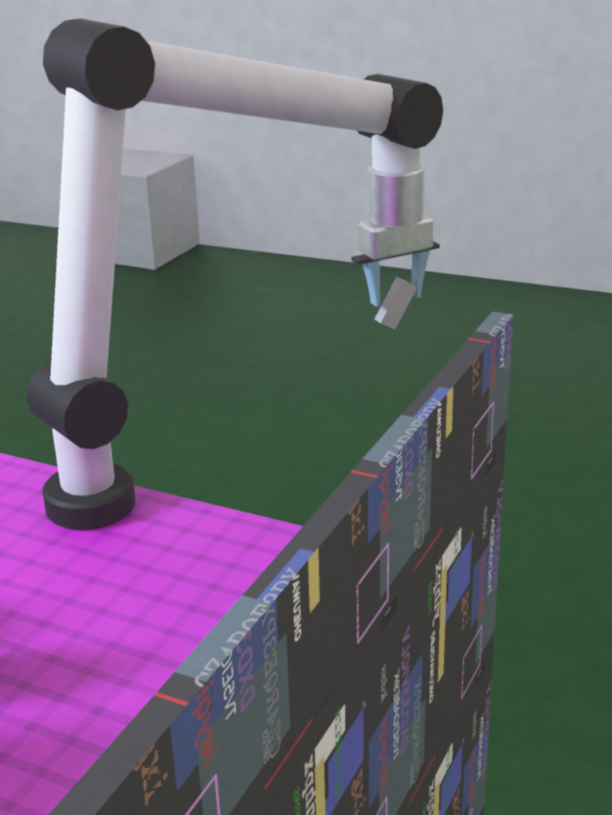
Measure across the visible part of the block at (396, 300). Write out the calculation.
True size ≈ 6.5 cm
Edges: (384, 324), (407, 281)
Size in the image = √((407 - 384)² + (324 - 281)²) = 49 px
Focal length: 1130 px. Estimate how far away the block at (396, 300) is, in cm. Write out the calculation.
Distance from the camera = focal length · true size / size in the image = 1130 · 6.5 / 49 = 149.9 cm
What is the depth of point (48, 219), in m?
4.417
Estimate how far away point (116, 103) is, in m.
1.113
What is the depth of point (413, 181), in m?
1.420
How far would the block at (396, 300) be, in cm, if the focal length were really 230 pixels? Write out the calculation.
Distance from the camera = focal length · true size / size in the image = 230 · 6.5 / 49 = 30.5 cm
